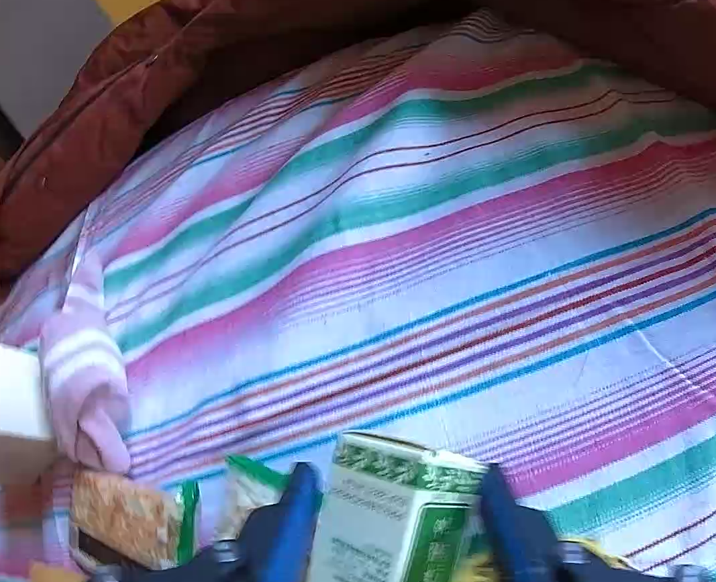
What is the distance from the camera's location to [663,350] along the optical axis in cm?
11.2

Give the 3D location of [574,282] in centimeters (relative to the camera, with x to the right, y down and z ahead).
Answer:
(7.6, -0.5, 13.3)

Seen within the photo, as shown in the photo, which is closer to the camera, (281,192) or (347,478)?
(347,478)

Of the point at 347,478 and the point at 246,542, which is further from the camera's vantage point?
the point at 347,478

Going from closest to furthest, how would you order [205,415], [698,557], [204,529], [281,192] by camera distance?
[698,557]
[204,529]
[205,415]
[281,192]

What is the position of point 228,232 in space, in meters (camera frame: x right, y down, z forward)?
(-0.064, -0.030, 0.197)

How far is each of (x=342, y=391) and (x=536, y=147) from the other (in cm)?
13.1

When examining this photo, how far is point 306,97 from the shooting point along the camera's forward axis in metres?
0.226

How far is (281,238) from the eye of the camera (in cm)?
18.1

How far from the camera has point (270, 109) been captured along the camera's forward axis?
0.234 m

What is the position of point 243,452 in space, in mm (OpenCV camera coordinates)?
(-46, 61, 147)

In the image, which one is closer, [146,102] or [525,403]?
[525,403]

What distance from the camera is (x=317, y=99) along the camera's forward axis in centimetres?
22.1

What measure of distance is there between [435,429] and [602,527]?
2.58 inches

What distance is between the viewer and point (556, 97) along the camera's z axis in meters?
0.170

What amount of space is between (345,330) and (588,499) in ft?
0.343

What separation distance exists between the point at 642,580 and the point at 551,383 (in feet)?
0.244

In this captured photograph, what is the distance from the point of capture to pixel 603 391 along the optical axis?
0.377 feet

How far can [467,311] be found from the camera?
14.2 cm

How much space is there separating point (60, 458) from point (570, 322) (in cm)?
26.9

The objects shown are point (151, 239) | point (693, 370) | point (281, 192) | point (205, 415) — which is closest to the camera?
point (693, 370)

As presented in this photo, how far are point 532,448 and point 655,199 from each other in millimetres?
113

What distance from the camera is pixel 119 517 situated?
127mm
